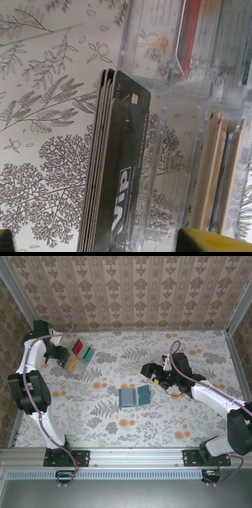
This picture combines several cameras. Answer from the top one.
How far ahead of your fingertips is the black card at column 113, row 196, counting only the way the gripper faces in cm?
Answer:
Roughly 2.3 centimeters
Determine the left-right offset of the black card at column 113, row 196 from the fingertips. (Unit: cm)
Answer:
Right 0.8 centimeters
